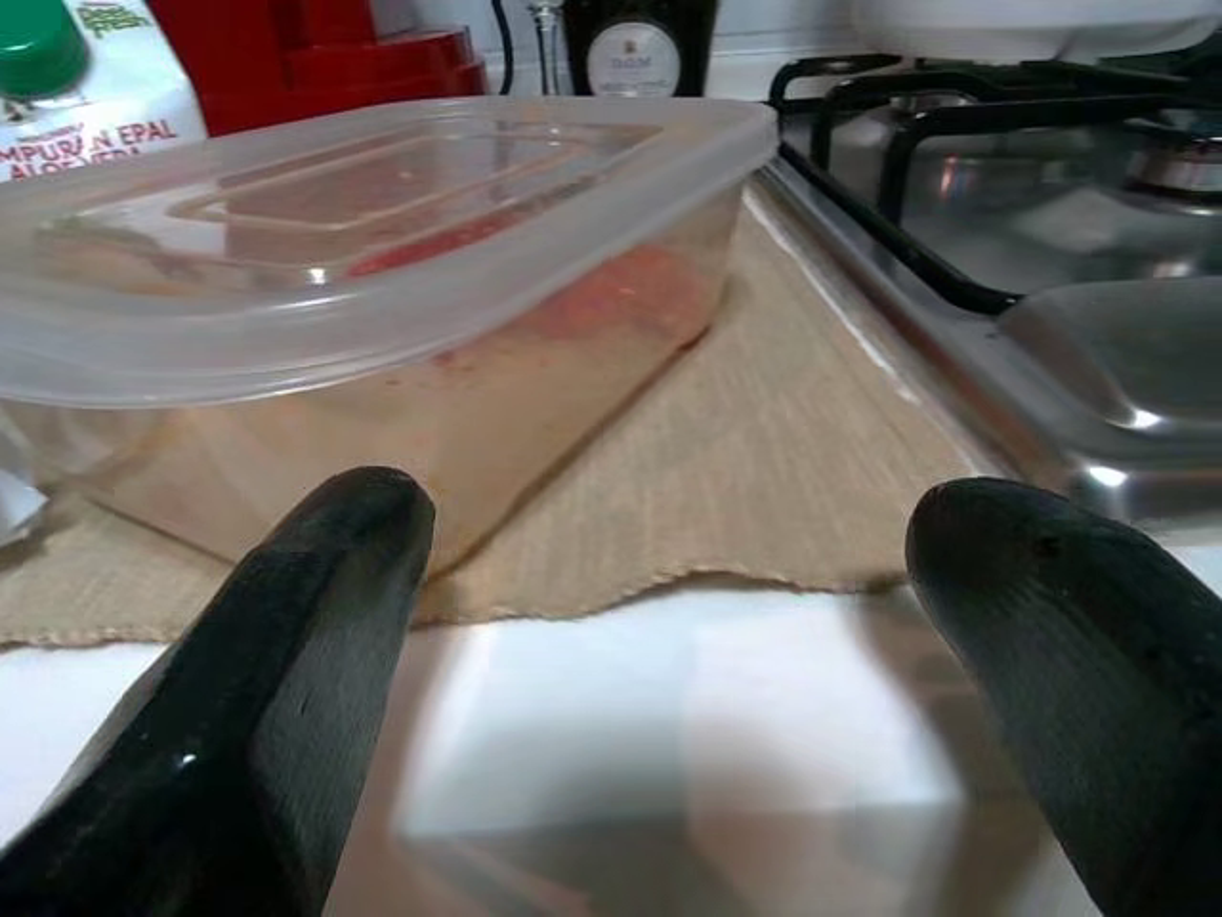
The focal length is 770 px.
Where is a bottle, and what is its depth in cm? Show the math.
Position in the image: (631, 46)
Endpoints: (569, 48), (709, 48)
Span in the image = 709 - 569 = 140 px
Physical span ≈ 8.7 cm
Depth = focal length * physical span / span in the image = 770 * 8.7 / 140 = 47.8 cm
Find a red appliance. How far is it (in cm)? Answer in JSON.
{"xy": [270, 62], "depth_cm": 36.9}
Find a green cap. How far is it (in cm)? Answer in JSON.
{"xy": [44, 56], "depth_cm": 18.5}
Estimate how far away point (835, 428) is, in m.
0.171
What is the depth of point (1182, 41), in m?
0.374
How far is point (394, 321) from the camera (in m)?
0.100
